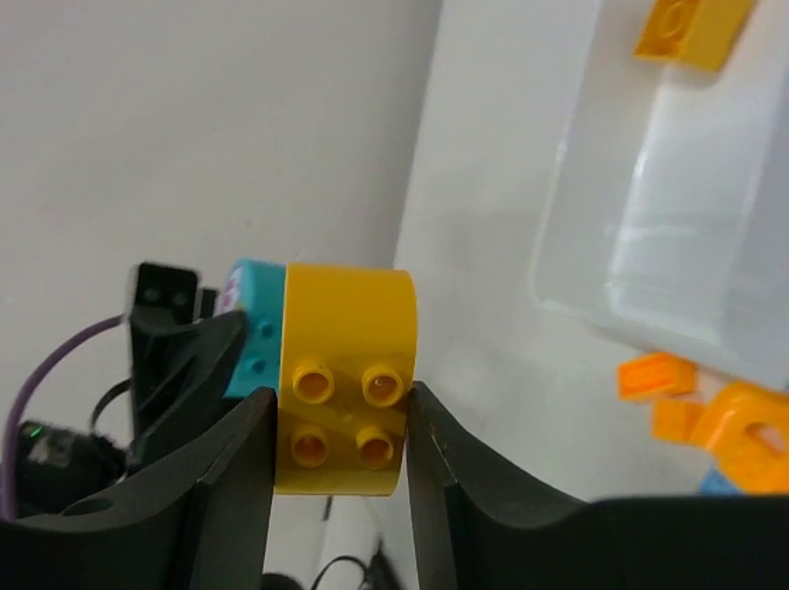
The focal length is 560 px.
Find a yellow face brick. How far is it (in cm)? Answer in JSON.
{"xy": [349, 331], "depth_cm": 13.0}
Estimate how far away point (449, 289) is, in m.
0.478
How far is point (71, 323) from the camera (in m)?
0.643
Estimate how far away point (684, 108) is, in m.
0.238
